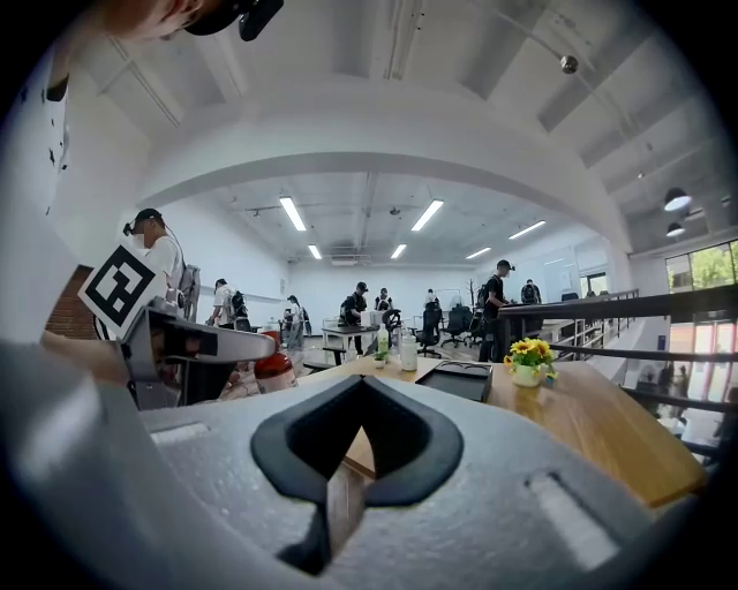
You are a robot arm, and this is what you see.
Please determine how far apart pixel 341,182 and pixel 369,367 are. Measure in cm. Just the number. 331.4
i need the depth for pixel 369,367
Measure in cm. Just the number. 87.5
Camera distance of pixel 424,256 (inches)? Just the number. 237.0
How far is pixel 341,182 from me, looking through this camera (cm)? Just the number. 300.6
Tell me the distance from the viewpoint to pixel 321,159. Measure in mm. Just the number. 1094
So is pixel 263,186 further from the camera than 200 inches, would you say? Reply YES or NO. NO
